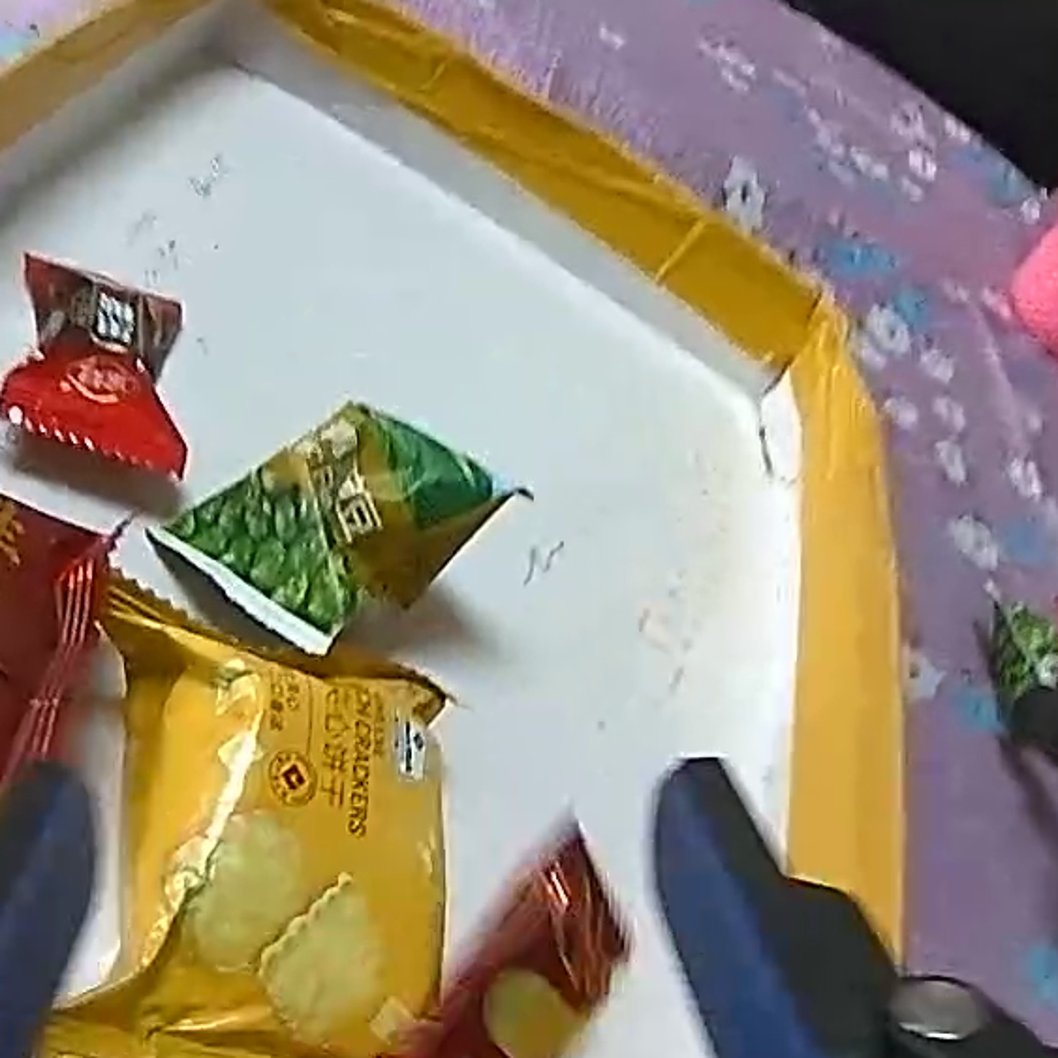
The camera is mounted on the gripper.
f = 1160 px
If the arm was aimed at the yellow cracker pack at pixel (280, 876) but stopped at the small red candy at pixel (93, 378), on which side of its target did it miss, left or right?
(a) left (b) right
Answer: a
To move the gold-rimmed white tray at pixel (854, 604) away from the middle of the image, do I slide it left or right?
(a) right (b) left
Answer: a
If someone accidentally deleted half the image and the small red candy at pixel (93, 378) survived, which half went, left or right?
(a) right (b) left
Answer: a
